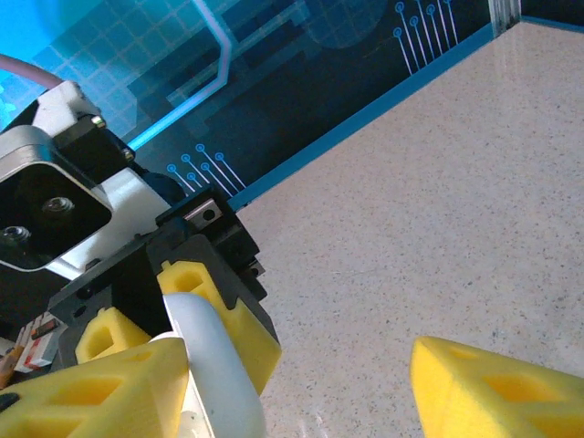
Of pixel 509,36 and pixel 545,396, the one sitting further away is pixel 509,36.
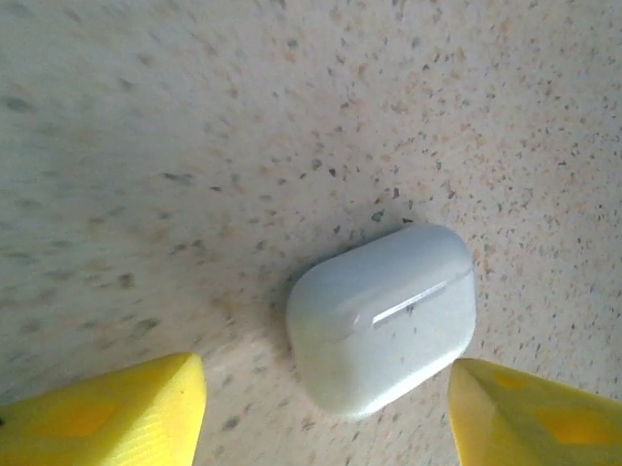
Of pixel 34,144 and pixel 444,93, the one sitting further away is pixel 444,93.
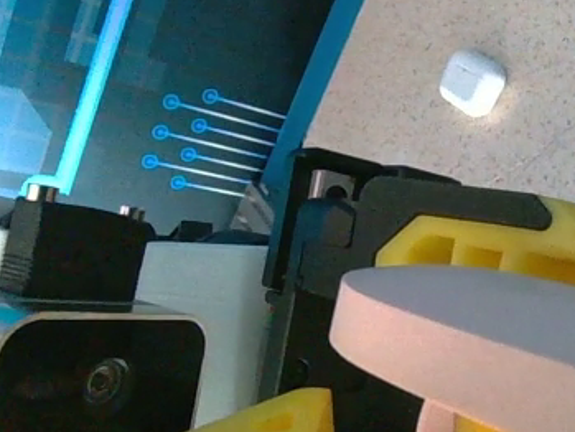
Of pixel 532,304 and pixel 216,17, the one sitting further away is pixel 216,17.
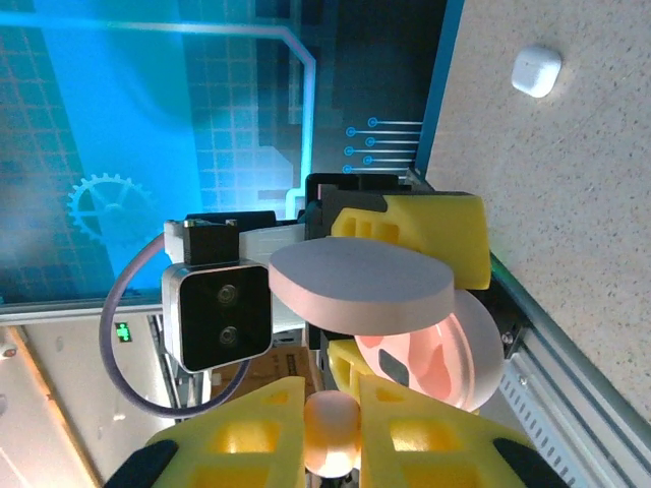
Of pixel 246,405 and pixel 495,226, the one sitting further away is pixel 495,226.
